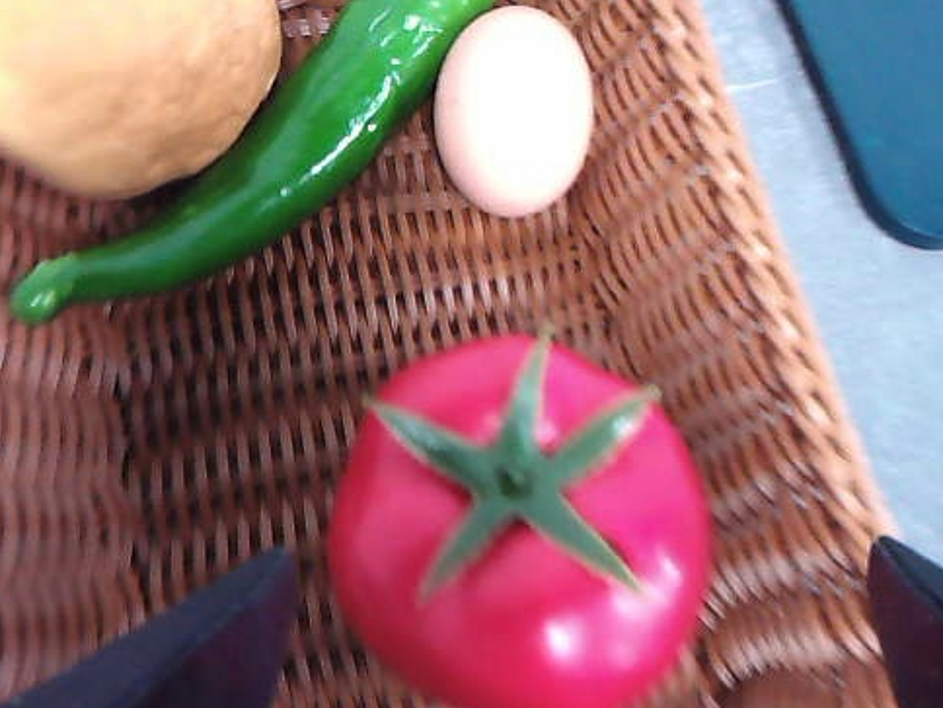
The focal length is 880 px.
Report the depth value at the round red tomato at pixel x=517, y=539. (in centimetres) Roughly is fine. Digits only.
17
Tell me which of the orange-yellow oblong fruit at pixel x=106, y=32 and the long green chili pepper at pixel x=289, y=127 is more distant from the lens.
long green chili pepper
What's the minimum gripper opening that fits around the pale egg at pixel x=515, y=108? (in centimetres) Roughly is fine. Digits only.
4
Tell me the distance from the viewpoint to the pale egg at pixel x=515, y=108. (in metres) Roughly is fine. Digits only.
0.23
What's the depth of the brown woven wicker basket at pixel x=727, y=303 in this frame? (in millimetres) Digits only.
218
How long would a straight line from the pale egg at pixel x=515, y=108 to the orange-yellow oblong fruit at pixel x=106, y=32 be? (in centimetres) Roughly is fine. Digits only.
9
